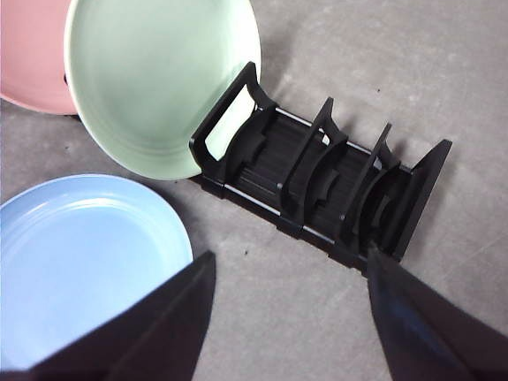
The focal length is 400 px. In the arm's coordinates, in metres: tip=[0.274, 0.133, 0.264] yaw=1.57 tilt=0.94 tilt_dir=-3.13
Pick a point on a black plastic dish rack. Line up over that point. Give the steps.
Black plastic dish rack: pixel (301, 193)
Where the gripper would land: (291, 363)
Offset right in the picture ≈ 0.007 m
Offset up in the picture ≈ 0.126 m
Picture right, in the arm's axes = (cos(yaw), sin(yaw)) = (cos(1.57), sin(1.57)) = (0.001, 1.000)
Picture up, in the arm's axes = (-sin(yaw), cos(yaw)) = (-1.000, 0.001)
Move = offset right × picture right + offset up × picture up = 0.007 × (0.001, 1.000) + 0.126 × (-1.000, 0.001) = (-0.126, 0.007) m
Target = tip + move = (0.274, 0.133) + (-0.126, 0.007) = (0.148, 0.140) m
Distance to move = √((-0.126)² + 0.007²) = 0.126 m
Lined up before moving (within 0.02 m)? 0.126 ≥ 0.02, so no
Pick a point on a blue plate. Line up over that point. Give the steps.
Blue plate: pixel (91, 241)
Where the gripper would land: (291, 363)
Offset right in the picture ≈ -0.176 m
Offset up in the picture ≈ 0.091 m
Picture right, in the arm's axes = (cos(yaw), sin(yaw)) = (cos(1.57), sin(1.57)) = (0.001, 1.000)
Picture up, in the arm's axes = (-sin(yaw), cos(yaw)) = (-1.000, 0.001)
Move = offset right × picture right + offset up × picture up = -0.176 × (0.001, 1.000) + 0.091 × (-1.000, 0.001) = (-0.091, -0.176) m
Target = tip + move = (0.274, 0.133) + (-0.091, -0.176) = (0.183, -0.043) m
Distance to move = √((-0.091)² + (-0.176)²) = 0.198 m
Lined up before moving (within 0.02 m)? 0.198 ≥ 0.02, so no
